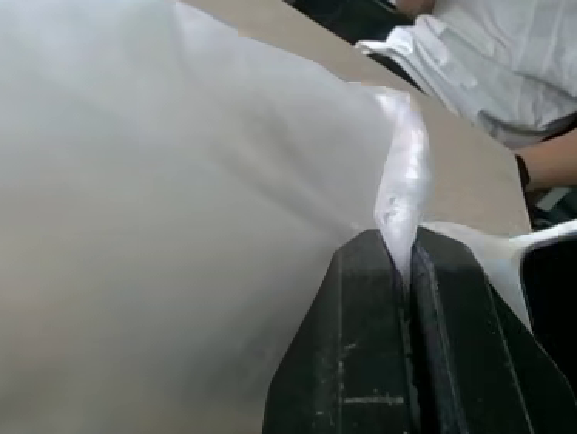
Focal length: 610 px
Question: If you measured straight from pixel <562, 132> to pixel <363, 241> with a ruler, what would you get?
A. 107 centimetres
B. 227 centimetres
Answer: A. 107 centimetres

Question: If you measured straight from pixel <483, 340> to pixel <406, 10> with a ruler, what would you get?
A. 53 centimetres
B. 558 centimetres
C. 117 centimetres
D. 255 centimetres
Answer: C. 117 centimetres

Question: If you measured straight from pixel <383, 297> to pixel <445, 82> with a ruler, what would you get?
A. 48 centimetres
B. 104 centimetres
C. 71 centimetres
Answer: B. 104 centimetres

